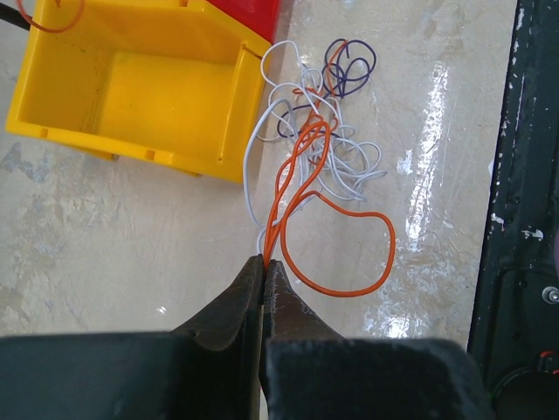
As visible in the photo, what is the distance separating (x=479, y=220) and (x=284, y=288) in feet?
0.762

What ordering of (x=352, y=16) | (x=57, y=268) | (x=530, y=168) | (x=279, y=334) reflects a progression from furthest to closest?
(x=57, y=268) > (x=352, y=16) > (x=530, y=168) > (x=279, y=334)

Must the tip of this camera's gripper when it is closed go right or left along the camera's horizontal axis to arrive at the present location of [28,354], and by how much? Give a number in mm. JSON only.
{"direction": "left", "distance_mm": 16}

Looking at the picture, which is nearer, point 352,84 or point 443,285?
point 443,285

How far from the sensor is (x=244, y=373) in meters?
0.061

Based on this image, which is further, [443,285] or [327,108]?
[327,108]

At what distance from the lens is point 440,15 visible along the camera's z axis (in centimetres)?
29.2

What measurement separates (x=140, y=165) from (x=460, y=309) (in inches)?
12.23

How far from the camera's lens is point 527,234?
0.877 feet

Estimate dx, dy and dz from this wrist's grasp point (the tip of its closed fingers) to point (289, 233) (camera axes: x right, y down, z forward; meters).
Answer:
(0.012, -0.007, 0.151)

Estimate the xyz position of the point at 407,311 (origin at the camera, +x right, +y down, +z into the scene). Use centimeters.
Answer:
(10.1, 8.1, 28.0)

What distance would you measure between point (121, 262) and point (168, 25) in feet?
0.692

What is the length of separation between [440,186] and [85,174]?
0.331 m

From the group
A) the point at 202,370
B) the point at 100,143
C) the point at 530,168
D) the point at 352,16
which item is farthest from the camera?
the point at 352,16

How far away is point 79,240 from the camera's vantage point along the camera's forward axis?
12.93 inches

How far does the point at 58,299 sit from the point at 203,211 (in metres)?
0.169

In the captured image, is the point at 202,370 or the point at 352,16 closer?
the point at 202,370

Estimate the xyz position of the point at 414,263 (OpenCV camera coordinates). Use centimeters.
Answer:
(10.7, 4.2, 28.2)

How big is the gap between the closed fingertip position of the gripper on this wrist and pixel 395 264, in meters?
0.170

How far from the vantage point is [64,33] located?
27.7 centimetres

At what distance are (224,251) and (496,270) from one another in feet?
0.744

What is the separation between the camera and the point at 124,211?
32.3 cm

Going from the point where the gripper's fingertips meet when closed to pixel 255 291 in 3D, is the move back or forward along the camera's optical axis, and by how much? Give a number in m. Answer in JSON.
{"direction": "back", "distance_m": 0.044}

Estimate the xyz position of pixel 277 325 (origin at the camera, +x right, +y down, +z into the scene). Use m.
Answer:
(-0.002, 0.026, 0.079)

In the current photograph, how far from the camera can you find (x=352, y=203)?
293 mm

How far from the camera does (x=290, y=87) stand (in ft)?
1.011

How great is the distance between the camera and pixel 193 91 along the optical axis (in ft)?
1.050
